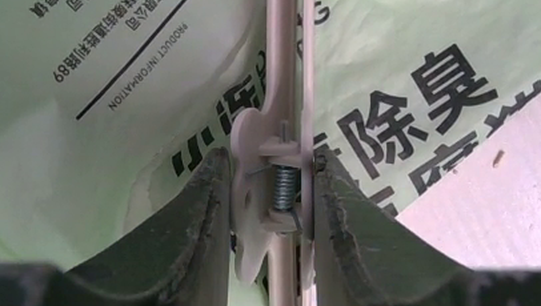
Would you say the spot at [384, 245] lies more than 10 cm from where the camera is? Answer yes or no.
No
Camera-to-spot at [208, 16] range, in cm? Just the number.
14.0
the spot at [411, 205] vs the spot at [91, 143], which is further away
spot at [411, 205]
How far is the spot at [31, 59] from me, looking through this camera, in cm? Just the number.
12.3
